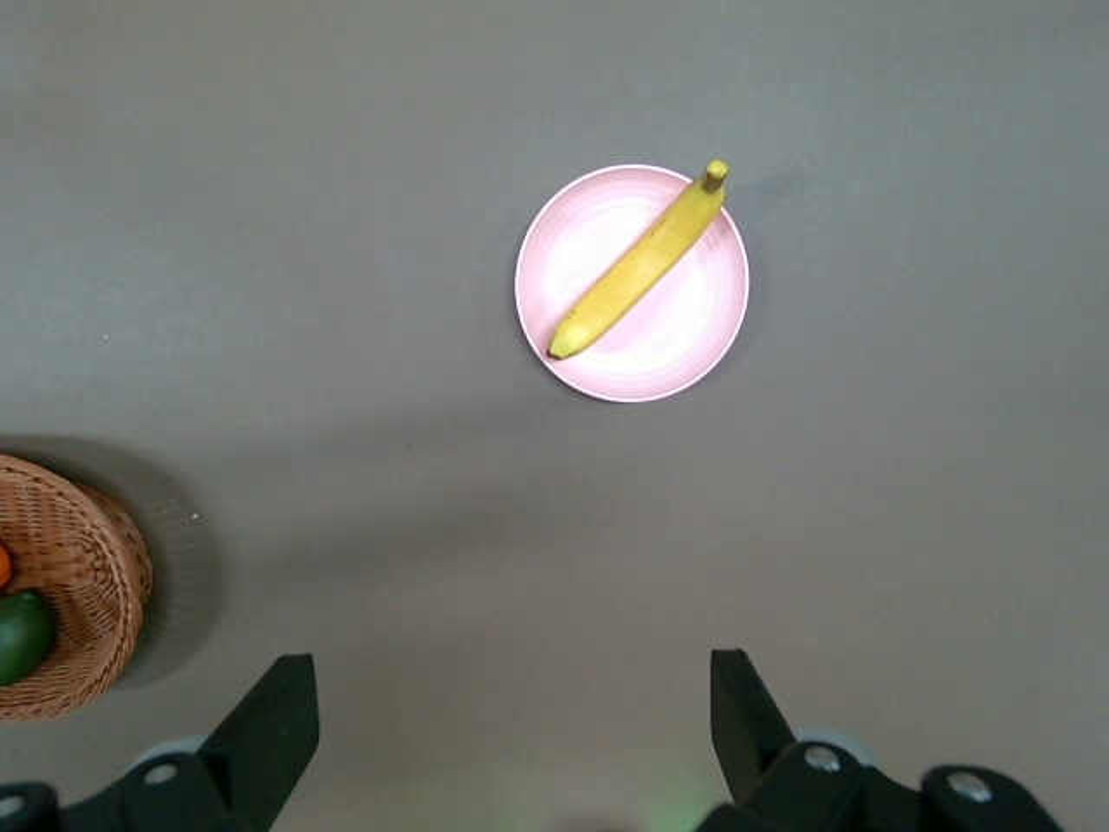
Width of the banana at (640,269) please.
3.5 cm
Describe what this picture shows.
A banana lies on a pink plate on a grey surface, with part of a wicker basket at the left and two black gripper fingers at the bottom.
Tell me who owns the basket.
I can't tell who owns the basket from a photo.
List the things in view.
A banana, a pink plate, a wicker basket holding a green item and an orange item, and black gripper fingers.
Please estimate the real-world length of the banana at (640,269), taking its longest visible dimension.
19.0 cm
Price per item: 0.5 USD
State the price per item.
0.5 USD
